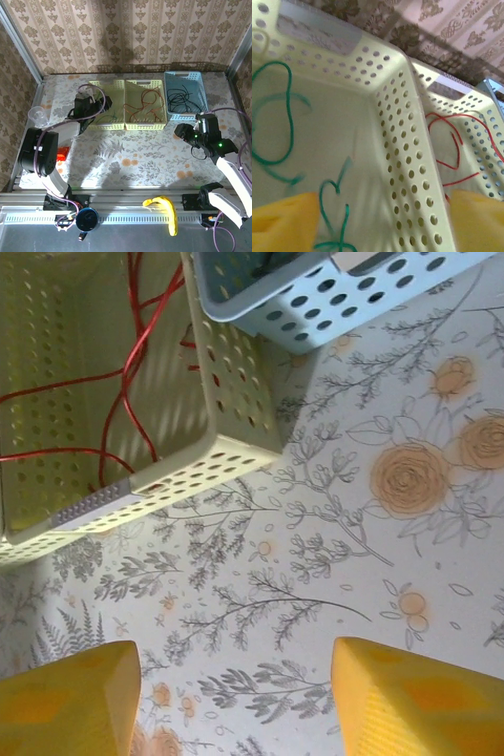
the surface at <311, 382> z-depth: 26 cm
distance from camera to the surface at <15, 273>: 36 cm
the surface at <77, 550> depth (from camera): 38 cm
